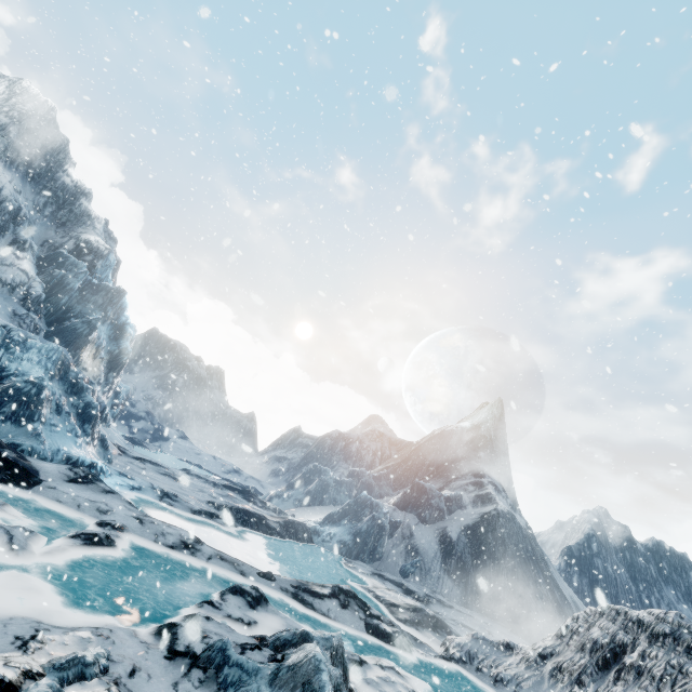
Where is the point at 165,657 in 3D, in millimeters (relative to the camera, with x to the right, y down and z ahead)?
(-3313, 5740, 6367)

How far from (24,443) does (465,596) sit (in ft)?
115

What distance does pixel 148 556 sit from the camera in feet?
38.2

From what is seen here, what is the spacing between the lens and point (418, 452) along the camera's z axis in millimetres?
61500

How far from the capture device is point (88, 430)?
2098 centimetres

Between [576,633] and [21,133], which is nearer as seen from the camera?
[576,633]

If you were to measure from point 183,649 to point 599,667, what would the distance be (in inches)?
627

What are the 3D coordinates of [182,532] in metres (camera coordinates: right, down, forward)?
(-6.62, 7.53, 13.98)

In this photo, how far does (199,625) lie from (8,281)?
33589 mm

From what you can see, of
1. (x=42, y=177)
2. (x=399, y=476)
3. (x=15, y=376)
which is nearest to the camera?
(x=15, y=376)

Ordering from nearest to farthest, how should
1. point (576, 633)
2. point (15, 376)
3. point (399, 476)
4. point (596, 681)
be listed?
point (596, 681)
point (576, 633)
point (15, 376)
point (399, 476)

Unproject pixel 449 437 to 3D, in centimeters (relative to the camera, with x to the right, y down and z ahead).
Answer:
(1897, 1678, 6356)

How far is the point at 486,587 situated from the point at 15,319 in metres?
46.4

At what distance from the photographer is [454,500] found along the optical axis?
43.7 m

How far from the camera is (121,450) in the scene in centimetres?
2916

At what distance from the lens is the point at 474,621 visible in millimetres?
26422

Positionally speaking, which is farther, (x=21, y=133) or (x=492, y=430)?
(x=492, y=430)

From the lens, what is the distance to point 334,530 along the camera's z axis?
112 ft

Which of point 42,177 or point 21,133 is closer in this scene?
point 21,133

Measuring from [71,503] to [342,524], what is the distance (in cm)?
2781

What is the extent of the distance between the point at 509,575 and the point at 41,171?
64.3 meters

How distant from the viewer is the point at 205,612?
904cm

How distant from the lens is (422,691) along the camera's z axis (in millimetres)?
10602
